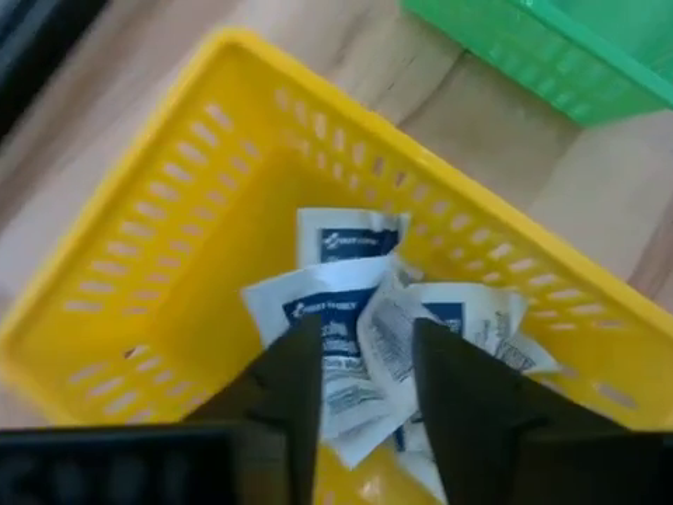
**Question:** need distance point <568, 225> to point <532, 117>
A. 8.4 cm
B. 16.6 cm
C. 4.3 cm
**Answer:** C

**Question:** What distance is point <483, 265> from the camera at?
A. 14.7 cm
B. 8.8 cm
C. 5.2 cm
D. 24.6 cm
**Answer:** A

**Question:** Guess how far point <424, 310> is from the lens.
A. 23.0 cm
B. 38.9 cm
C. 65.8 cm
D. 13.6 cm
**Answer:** D

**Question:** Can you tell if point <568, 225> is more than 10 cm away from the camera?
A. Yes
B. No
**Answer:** A

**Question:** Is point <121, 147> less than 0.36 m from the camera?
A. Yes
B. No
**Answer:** A

